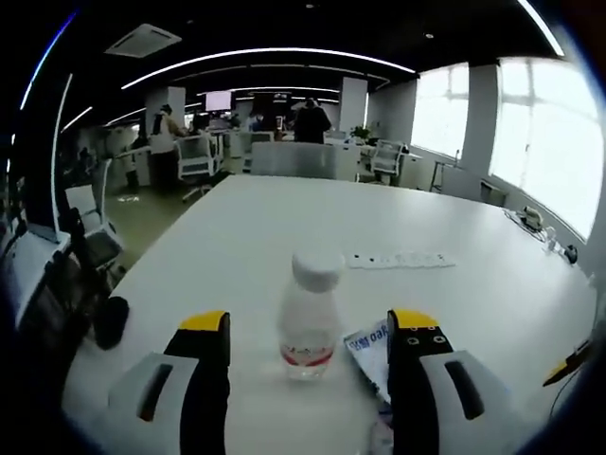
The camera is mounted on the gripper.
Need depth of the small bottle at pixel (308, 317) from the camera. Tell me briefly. The small bottle at pixel (308, 317) sits about 121 mm away.
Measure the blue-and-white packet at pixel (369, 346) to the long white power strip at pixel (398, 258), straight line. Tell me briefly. The distance is about 242 mm.
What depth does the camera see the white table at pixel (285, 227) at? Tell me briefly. It's roughly 492 mm from the lens.
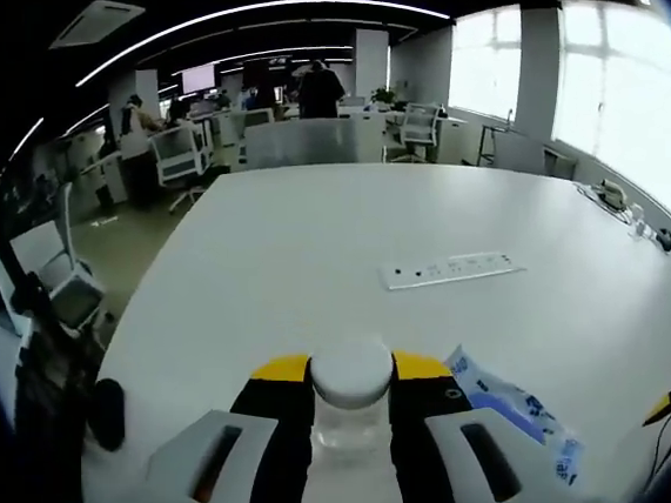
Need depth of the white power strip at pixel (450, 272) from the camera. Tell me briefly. The white power strip at pixel (450, 272) sits about 379 mm away.
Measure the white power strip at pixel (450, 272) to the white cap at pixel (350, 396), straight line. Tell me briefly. The distance is about 350 mm.
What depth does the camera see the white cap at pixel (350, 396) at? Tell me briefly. It's roughly 82 mm from the lens.
